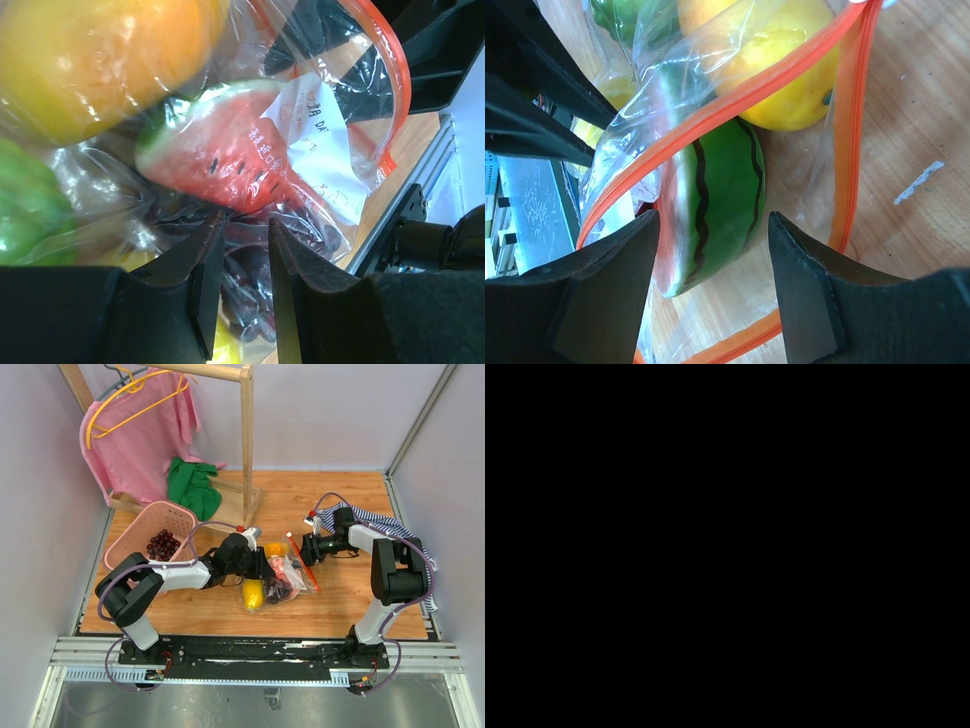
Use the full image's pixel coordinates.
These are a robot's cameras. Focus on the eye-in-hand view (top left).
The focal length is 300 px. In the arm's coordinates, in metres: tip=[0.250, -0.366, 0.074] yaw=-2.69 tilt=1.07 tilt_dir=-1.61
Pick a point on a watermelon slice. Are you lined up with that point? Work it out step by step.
Watermelon slice: pixel (220, 163)
Where the gripper would land if it went straight down: (238, 220)
Offset right in the picture: about -0.016 m
Offset up in the picture: about 0.028 m
Picture right, in the arm's axes = (cos(yaw), sin(yaw)) = (cos(-2.69), sin(-2.69)) = (-0.900, -0.436)
Picture up, in the arm's axes = (-sin(yaw), cos(yaw)) = (0.436, -0.900)
Move = offset right * picture right + offset up * picture up = -0.016 * (-0.900, -0.436) + 0.028 * (0.436, -0.900) = (0.027, -0.018) m
Target = tip + move = (0.250, -0.366) + (0.027, -0.018) = (0.277, -0.384) m
Length of the move = sqrt(0.027^2 + (-0.018)^2) = 0.032 m
Lined up (within 0.02 m)? 0.032 >= 0.02, so no
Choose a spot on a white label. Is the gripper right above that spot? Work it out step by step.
White label: pixel (311, 145)
Where the gripper would land if it went straight down: (238, 220)
Offset right in the picture: about 0.027 m
Offset up in the picture: about 0.039 m
Picture right, in the arm's axes = (cos(yaw), sin(yaw)) = (cos(-2.69), sin(-2.69)) = (-0.900, -0.436)
Picture up, in the arm's axes = (-sin(yaw), cos(yaw)) = (0.436, -0.900)
Move = offset right * picture right + offset up * picture up = 0.027 * (-0.900, -0.436) + 0.039 * (0.436, -0.900) = (-0.007, -0.047) m
Target = tip + move = (0.250, -0.366) + (-0.007, -0.047) = (0.243, -0.413) m
Length of the move = sqrt((-0.007)^2 + (-0.047)^2) = 0.048 m
Lined up (within 0.02 m)? 0.048 >= 0.02, so no
